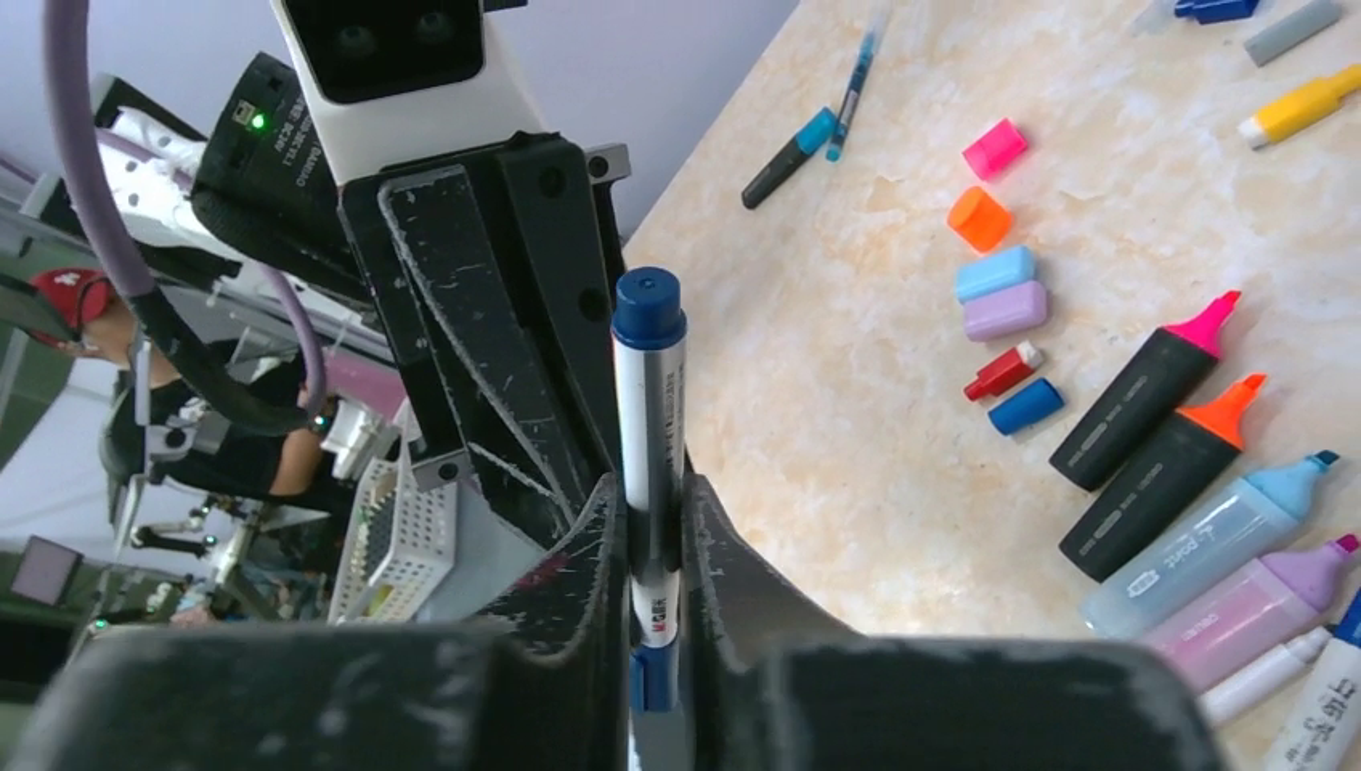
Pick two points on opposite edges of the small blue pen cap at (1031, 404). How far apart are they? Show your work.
Actual size ≈ 3.1 cm
Endpoints: (997, 428), (1054, 389)
Apparent size = √((1054 - 997)² + (428 - 389)²) = 69 px
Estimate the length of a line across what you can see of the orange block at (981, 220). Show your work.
Actual size ≈ 3.5 cm
Endpoints: (957, 200), (1002, 239)
Apparent size = √((1002 - 957)² + (239 - 200)²) = 60 px
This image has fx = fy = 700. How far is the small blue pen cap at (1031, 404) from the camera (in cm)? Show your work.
Depth = focal length · actual size / apparent size = 700 · 3.1 / 69 = 31.4 cm
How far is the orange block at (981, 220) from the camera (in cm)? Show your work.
Depth = focal length · actual size / apparent size = 700 · 3.5 / 60 = 40.8 cm
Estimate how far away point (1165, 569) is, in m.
0.26
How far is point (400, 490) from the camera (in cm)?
88.0
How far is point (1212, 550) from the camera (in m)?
0.25
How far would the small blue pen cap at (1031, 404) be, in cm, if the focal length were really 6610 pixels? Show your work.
Depth = focal length · actual size / apparent size = 6610 · 3.1 / 69 = 297.0 cm
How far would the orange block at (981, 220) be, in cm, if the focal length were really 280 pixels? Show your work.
Depth = focal length · actual size / apparent size = 280 · 3.5 / 60 = 16.3 cm
